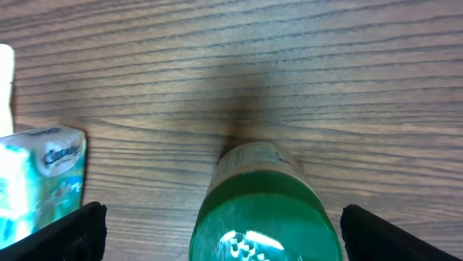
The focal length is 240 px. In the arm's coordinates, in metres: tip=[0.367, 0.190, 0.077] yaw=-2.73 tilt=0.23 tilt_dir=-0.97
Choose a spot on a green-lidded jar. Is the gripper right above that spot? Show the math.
Green-lidded jar: at (262, 222)
Spot straight below the gripper: (228, 215)
Error right in the image ≈ 0.013 m
Error up in the image ≈ 0.002 m
Image right, in the arm's axes = (cos(yaw), sin(yaw)) = (cos(-2.73), sin(-2.73)) = (-0.916, -0.400)
Image up, in the arm's axes = (-sin(yaw), cos(yaw)) = (0.400, -0.916)
Move = error right × image right + error up × image up = 0.013 × (-0.916, -0.400) + 0.002 × (0.400, -0.916) = (-0.011, -0.007) m
Target = tip + move = (0.367, 0.190) + (-0.011, -0.007) = (0.356, 0.183) m
Length of the move = √((-0.011)² + (-0.007)²) = 0.013 m
Lined up (within 0.02 m)? 0.013 < 0.02, so yes
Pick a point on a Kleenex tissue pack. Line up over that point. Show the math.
Kleenex tissue pack: at (42, 152)
Spot straight below the gripper: (228, 215)
Error right in the image ≈ -0.118 m
Error up in the image ≈ 0.010 m
Image right, in the arm's axes = (cos(yaw), sin(yaw)) = (cos(-2.73), sin(-2.73)) = (-0.916, -0.400)
Image up, in the arm's axes = (-sin(yaw), cos(yaw)) = (0.400, -0.916)
Move = error right × image right + error up × image up = -0.118 × (-0.916, -0.400) + 0.010 × (0.400, -0.916) = (0.112, 0.038) m
Target = tip + move = (0.367, 0.190) + (0.112, 0.038) = (0.479, 0.228) m
Length of the move = √(0.112² + 0.038²) = 0.118 m
Lined up before moving (within 0.02 m)? 0.118 ≥ 0.02, so no
